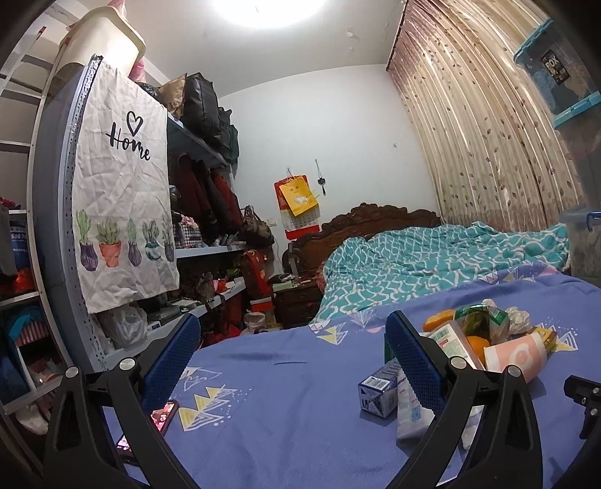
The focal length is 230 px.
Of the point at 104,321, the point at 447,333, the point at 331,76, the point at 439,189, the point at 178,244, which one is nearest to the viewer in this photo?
the point at 447,333

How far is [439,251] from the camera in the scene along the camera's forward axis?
1539 millimetres

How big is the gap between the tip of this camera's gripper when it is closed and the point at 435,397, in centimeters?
8.9

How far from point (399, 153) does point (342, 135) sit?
2.282 feet

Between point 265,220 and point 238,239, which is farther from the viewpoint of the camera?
point 265,220

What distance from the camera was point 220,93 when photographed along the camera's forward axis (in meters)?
2.528

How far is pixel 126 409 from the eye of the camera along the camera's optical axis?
4.1 centimetres

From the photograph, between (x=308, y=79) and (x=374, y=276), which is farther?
(x=308, y=79)

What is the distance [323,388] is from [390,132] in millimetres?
2803

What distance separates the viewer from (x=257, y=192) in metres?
2.539

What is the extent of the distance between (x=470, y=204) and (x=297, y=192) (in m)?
1.781

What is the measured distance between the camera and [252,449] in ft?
0.668

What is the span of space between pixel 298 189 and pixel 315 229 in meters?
0.476

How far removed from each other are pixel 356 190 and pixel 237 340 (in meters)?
2.153

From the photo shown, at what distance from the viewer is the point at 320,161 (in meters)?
2.446

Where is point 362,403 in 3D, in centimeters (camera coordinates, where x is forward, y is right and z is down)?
(24.9, 9.0, 19.9)

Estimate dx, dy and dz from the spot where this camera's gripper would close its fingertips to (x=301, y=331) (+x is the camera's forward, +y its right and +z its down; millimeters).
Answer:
(521, 19, 196)

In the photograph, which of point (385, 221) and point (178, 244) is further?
point (385, 221)

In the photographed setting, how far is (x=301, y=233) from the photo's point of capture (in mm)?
2487

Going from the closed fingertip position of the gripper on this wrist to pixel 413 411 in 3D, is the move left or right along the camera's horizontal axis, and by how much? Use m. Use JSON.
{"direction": "right", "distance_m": 0.123}

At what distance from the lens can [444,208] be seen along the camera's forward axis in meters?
2.132

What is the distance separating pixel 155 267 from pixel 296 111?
2.469 metres

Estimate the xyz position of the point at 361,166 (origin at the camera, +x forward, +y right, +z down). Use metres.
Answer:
(2.386, 0.746, -0.967)

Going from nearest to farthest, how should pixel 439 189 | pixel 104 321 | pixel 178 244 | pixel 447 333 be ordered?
pixel 447 333, pixel 104 321, pixel 178 244, pixel 439 189

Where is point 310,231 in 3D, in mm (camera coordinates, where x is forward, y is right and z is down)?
(2474, 163, -225)

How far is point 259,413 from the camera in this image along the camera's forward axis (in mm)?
285

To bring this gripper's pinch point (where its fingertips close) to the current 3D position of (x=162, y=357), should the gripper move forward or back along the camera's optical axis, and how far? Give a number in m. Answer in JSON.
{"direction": "back", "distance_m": 0.060}
